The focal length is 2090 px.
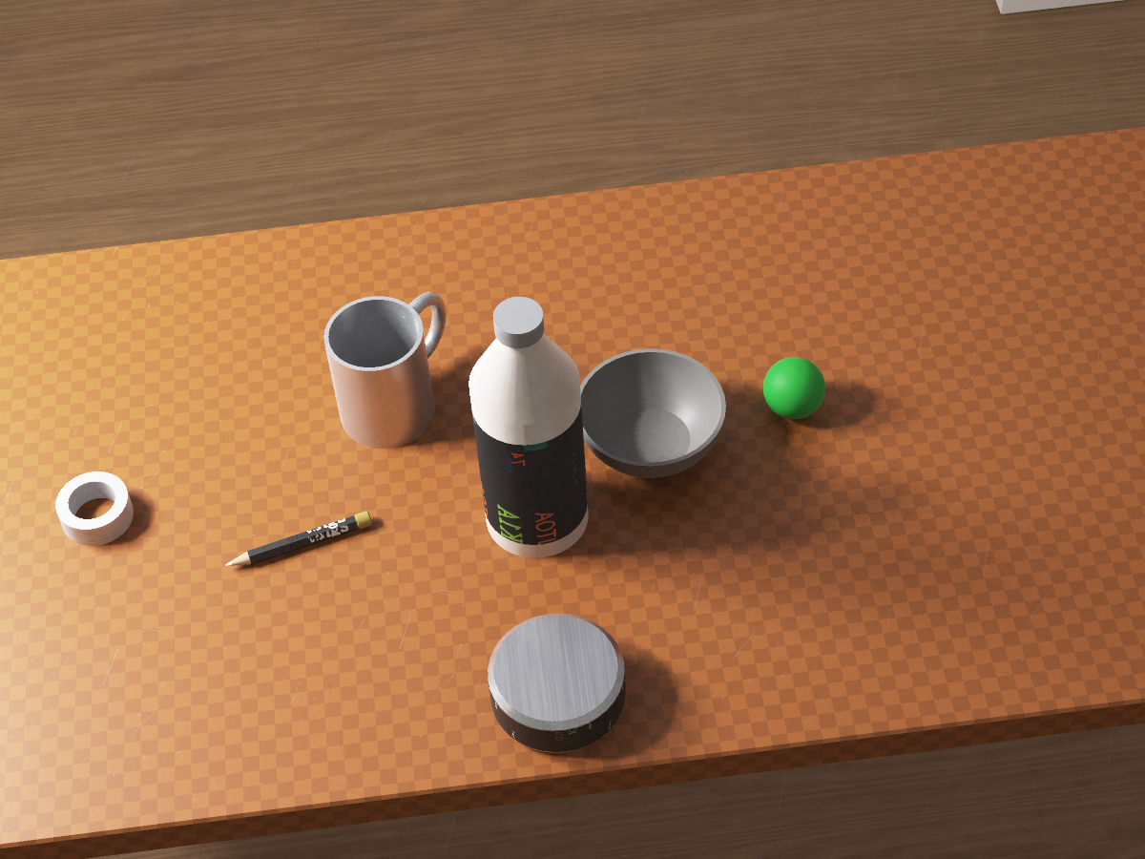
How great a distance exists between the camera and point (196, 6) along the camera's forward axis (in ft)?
9.144

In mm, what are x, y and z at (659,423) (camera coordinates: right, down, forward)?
(60, -4, 1451)

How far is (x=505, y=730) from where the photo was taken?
4.268 ft

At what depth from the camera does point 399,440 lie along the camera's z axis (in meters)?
1.448

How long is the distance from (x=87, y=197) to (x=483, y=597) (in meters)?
1.372

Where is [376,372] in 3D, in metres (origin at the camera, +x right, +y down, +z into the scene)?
(-0.130, -0.038, 1.389)

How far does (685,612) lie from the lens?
4.452 ft

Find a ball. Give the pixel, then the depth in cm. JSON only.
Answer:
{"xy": [794, 387], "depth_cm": 142.1}

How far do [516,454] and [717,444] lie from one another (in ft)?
0.635

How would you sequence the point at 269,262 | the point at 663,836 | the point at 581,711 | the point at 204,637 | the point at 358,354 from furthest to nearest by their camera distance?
the point at 663,836 > the point at 269,262 > the point at 358,354 > the point at 204,637 > the point at 581,711

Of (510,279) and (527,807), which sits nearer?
(510,279)

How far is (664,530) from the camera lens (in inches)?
55.06

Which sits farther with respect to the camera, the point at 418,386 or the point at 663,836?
the point at 663,836

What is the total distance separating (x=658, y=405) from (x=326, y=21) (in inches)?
57.09

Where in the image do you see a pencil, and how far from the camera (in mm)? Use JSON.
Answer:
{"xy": [303, 539], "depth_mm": 1395}

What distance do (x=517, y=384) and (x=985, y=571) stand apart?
0.340m

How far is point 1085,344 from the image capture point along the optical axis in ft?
4.868

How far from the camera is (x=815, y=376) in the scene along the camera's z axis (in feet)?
4.681

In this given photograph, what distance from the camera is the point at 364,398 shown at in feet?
4.630
